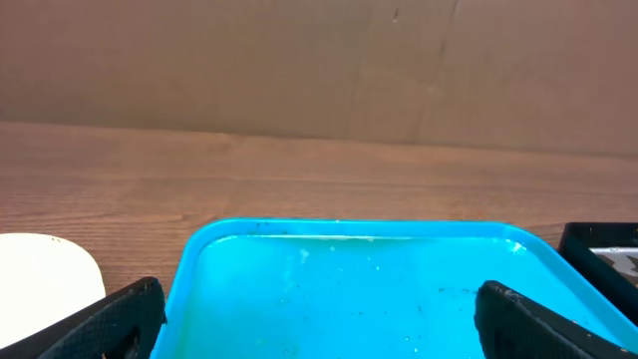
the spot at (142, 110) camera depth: 55.3 cm
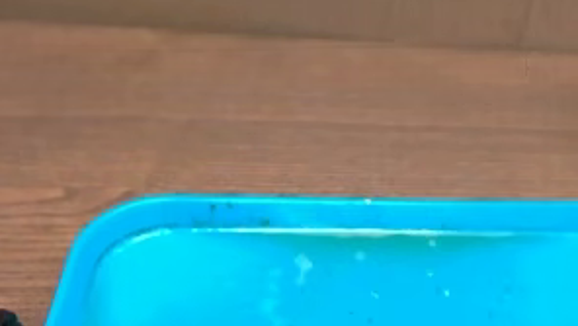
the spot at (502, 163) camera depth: 45.4 cm
